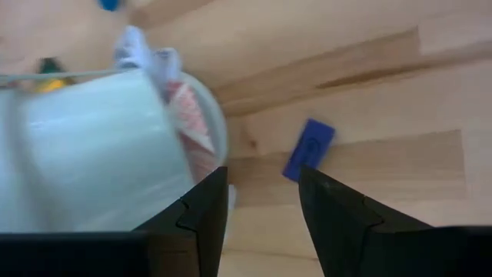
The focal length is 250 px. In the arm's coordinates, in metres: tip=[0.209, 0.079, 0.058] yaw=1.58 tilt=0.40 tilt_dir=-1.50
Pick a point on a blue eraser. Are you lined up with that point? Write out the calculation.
Blue eraser: pixel (318, 133)
Going straight down, the gripper lands at: (300, 128)
Gap right in the image ≈ 0.012 m
Gap up in the image ≈ -0.001 m
Image right, in the arm's axes = (cos(yaw), sin(yaw)) = (cos(1.58), sin(1.58)) = (-0.009, 1.000)
Image up, in the arm's axes = (-sin(yaw), cos(yaw)) = (-1.000, -0.009)
Move = gap right × image right + gap up × image up = 0.012 × (-0.009, 1.000) + (-0.001) × (-1.000, -0.009) = (0.001, 0.012) m
New position = tip + move = (0.209, 0.079) + (0.001, 0.012) = (0.210, 0.091) m
Length of the move = √(0.001² + 0.012²) = 0.012 m
Lined up (within 0.02 m)? 0.012 < 0.02, so yes
